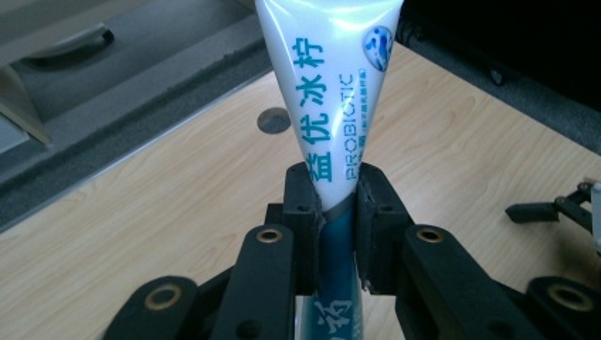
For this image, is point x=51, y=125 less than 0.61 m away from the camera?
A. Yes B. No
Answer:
B
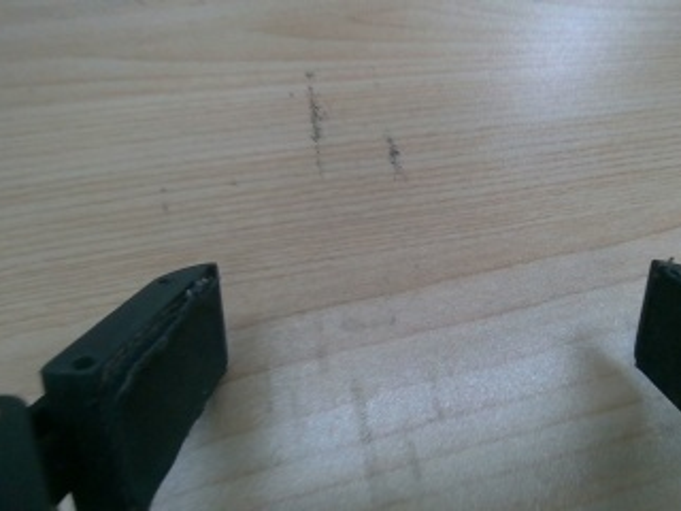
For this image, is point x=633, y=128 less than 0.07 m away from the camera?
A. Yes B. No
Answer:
B
